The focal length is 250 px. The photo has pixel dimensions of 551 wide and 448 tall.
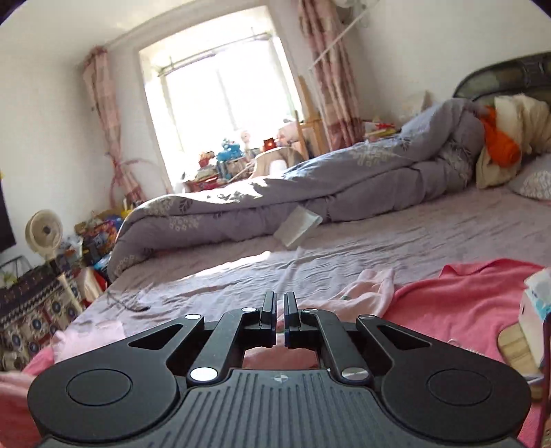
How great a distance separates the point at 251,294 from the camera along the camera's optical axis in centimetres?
52.9

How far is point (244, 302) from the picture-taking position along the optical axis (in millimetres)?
502

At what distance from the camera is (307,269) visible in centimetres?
56.9

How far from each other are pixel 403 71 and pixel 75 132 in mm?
2985

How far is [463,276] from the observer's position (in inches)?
13.02

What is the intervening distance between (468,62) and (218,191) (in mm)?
1452

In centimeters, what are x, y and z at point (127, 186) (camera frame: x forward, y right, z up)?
(217.5, -149.6, 49.7)

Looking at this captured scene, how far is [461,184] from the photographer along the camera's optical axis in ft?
2.450

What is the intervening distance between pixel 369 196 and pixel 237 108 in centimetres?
252.7

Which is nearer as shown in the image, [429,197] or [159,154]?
[429,197]

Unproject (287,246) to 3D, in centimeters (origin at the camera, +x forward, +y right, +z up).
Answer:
(72.1, 1.7, -2.5)

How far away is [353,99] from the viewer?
189.3 cm

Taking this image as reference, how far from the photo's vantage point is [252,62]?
2551mm

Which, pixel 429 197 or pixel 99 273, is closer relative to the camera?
pixel 429 197

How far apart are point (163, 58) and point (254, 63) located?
1.116 metres

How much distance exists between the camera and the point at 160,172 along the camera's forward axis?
2.283 metres

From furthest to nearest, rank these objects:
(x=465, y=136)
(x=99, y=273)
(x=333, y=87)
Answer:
(x=333, y=87), (x=99, y=273), (x=465, y=136)

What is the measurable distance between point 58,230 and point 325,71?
231.3 cm

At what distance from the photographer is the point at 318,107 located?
2.132 metres

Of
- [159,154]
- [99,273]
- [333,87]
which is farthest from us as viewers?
[159,154]

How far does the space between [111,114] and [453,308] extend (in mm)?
2854

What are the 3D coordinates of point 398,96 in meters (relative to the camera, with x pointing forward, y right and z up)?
(1.727, 0.959, 1.150)

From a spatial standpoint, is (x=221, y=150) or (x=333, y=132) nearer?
(x=333, y=132)
